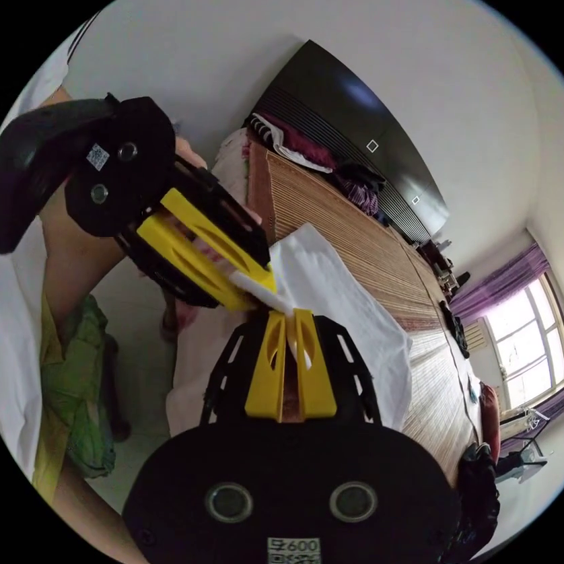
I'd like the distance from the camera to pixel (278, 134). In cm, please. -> Around 93.5 centimetres.
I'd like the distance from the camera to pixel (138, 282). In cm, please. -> Around 104.5 centimetres.
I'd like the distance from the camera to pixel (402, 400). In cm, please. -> Around 42.0 centimetres.
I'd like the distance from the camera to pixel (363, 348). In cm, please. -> Around 46.5 centimetres.
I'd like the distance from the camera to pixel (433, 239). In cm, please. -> Around 297.0 centimetres.
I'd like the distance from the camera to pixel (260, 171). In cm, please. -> Around 72.1 centimetres.
